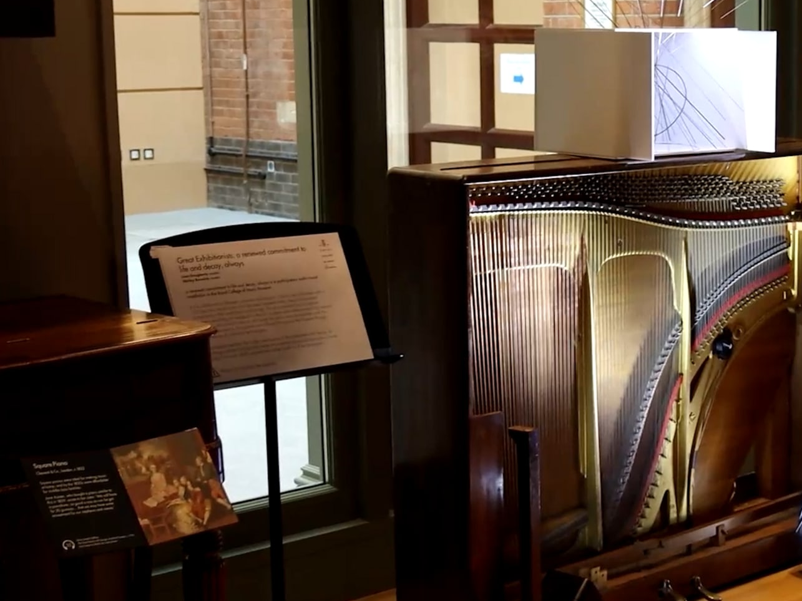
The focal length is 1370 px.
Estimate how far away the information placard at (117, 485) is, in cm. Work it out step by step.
Endpoints: (42, 512), (220, 478)
Physical size ~ 30.4 cm
Size in the image = sqrt((220 - 42)**2 + (512 - 478)**2) = 181 px
Distance = focal length * physical size / size in the image = 1370 * 30.4 / 181 = 230.1 cm
